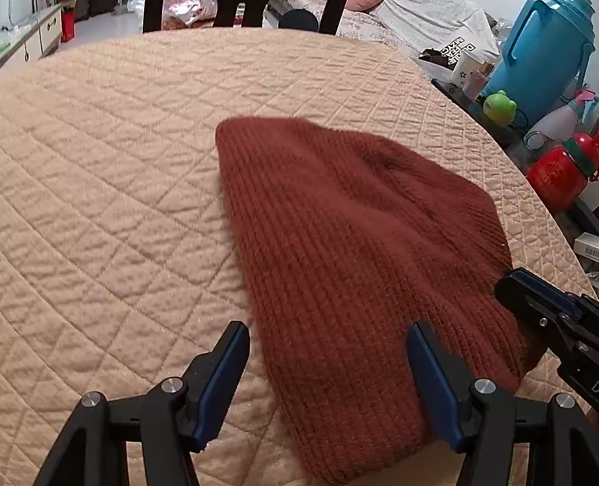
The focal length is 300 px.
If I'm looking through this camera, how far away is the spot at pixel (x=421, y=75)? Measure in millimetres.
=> ~424 millimetres
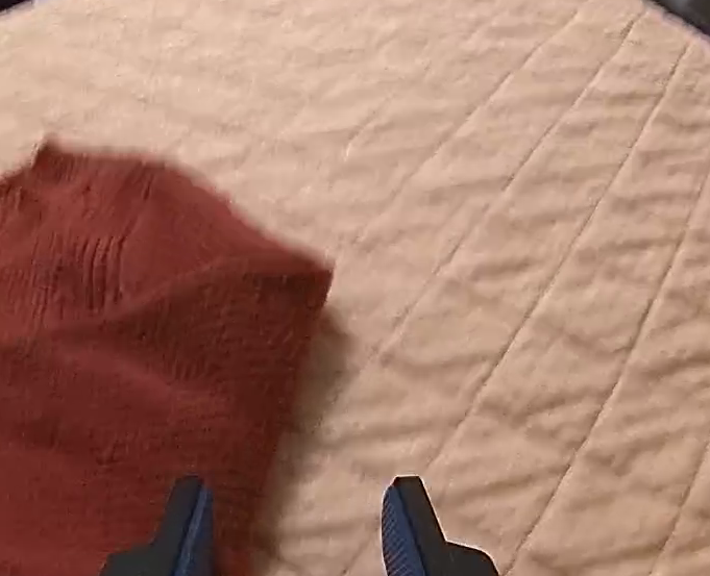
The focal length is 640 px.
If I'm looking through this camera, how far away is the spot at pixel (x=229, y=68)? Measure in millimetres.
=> ~283 millimetres
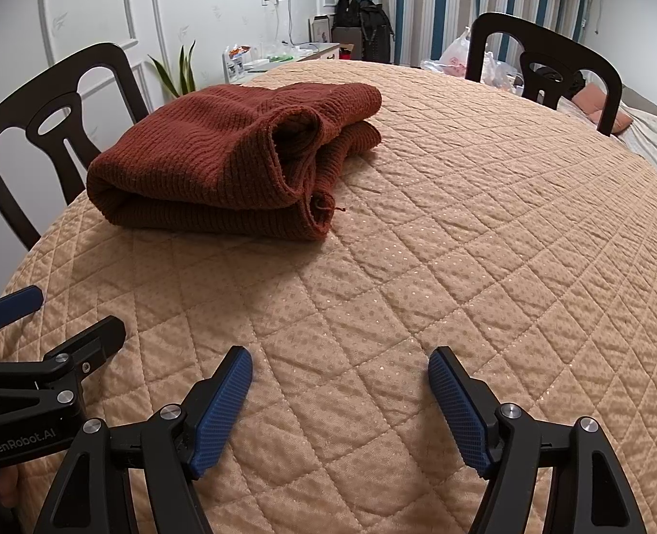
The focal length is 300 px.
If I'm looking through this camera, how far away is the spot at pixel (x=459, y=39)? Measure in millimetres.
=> ~1025 millimetres
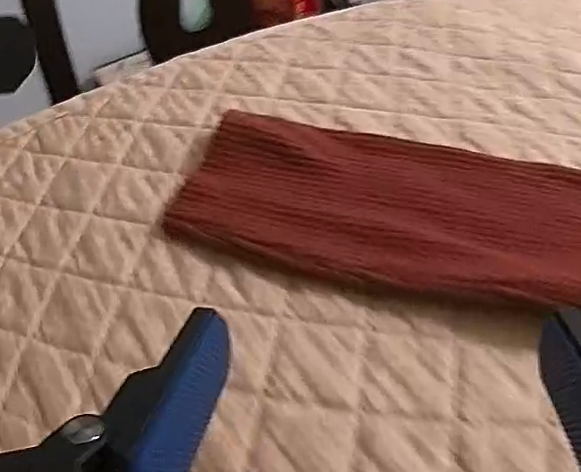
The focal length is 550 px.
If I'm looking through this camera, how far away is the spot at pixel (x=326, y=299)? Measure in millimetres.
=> ~190 millimetres
